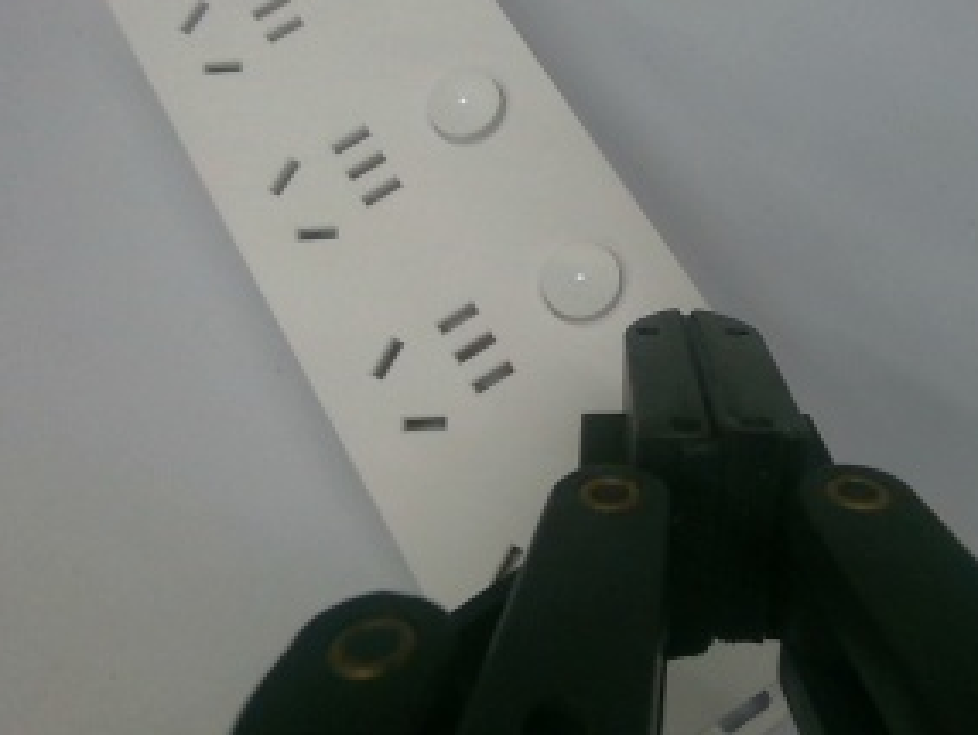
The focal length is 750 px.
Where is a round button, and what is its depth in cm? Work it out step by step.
Pixel: (583, 268)
Edges: (542, 282), (620, 282)
Span in the image = 620 - 542 = 78 px
Real span ≈ 1.4 cm
Distance from the camera = focal length * real span / span in the image = 750 * 1.4 / 78 = 13.5 cm
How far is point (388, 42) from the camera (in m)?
0.144
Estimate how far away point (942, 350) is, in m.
0.157
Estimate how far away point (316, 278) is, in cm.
13.4
